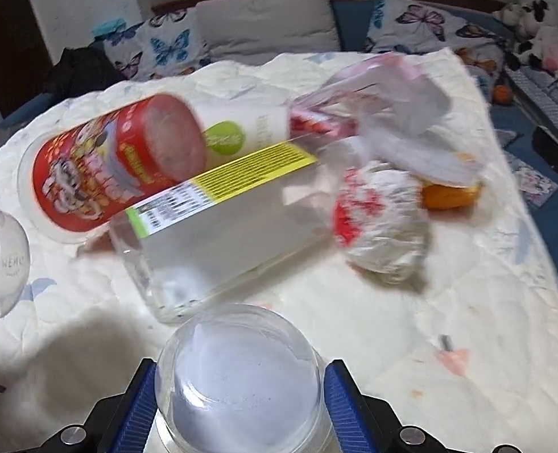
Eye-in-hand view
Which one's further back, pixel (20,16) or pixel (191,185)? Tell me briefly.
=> Pixel (20,16), by depth.
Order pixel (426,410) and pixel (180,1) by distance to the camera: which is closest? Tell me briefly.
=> pixel (426,410)
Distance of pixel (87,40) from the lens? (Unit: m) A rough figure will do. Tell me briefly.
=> Somewhere near 1.7 m.
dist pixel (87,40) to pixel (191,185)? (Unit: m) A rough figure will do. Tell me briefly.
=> Straight line: 2.2 m.
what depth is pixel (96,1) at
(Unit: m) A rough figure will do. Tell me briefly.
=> Close to 1.5 m.
